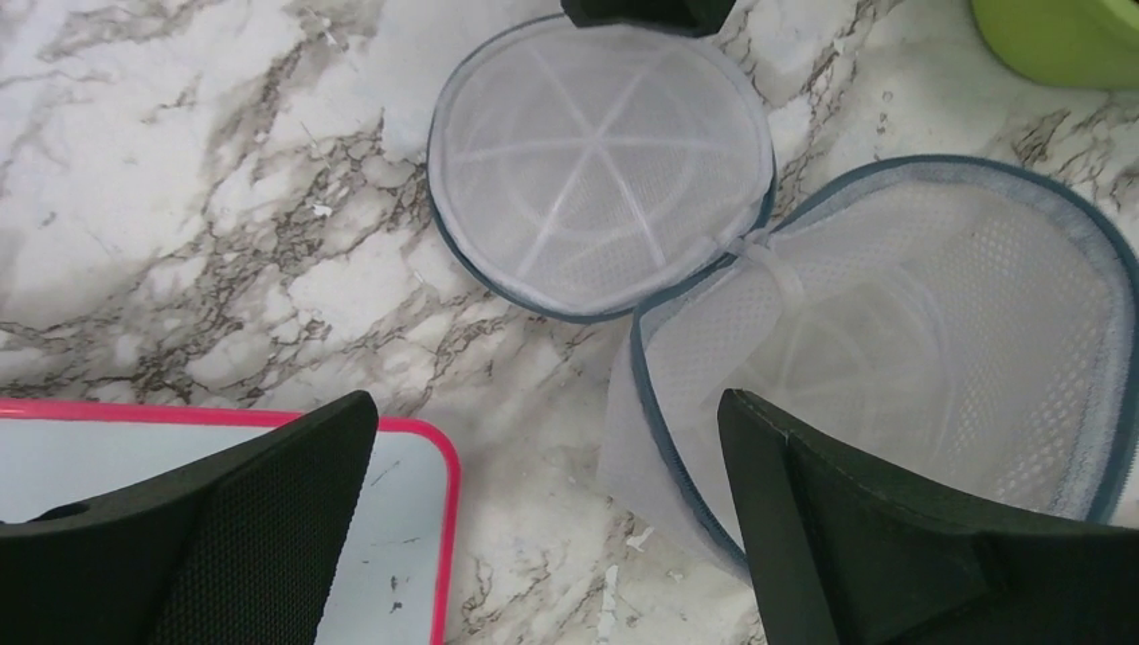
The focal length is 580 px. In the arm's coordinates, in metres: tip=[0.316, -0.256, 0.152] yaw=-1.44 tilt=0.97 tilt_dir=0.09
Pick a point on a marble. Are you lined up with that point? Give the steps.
Marble: pixel (363, 289)
Where the gripper would land, going straight down: (539, 392)
Error right in the picture ≈ -0.085 m
Error up in the picture ≈ 0.051 m
Picture right, in the arm's axes = (cos(yaw), sin(yaw)) = (cos(-1.44), sin(-1.44)) = (0.130, -0.991)
Picture up, in the arm's axes = (-sin(yaw), cos(yaw)) = (0.991, 0.130)
Move = error right × picture right + error up × picture up = -0.085 × (0.130, -0.991) + 0.051 × (0.991, 0.130) = (0.039, 0.091) m
New position = tip + move = (0.316, -0.256) + (0.039, 0.091) = (0.355, -0.165) m
Length of the move = √(0.039² + 0.091²) = 0.099 m
Lined up (within 0.02 m)? 0.099 ≥ 0.02, so no
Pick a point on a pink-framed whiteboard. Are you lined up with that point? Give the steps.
Pink-framed whiteboard: pixel (403, 536)
Where the gripper would land, going straight down: (539, 392)
Error right in the picture ≈ -0.056 m
Error up in the picture ≈ -0.058 m
Picture right, in the arm's axes = (cos(yaw), sin(yaw)) = (cos(-1.44), sin(-1.44)) = (0.130, -0.991)
Picture up, in the arm's axes = (-sin(yaw), cos(yaw)) = (0.991, 0.130)
Move = error right × picture right + error up × picture up = -0.056 × (0.130, -0.991) + (-0.058) × (0.991, 0.130) = (-0.065, 0.048) m
New position = tip + move = (0.316, -0.256) + (-0.065, 0.048) = (0.251, -0.208) m
Length of the move = √((-0.065)² + 0.048²) = 0.081 m
Lined up (within 0.02 m)? 0.081 ≥ 0.02, so no
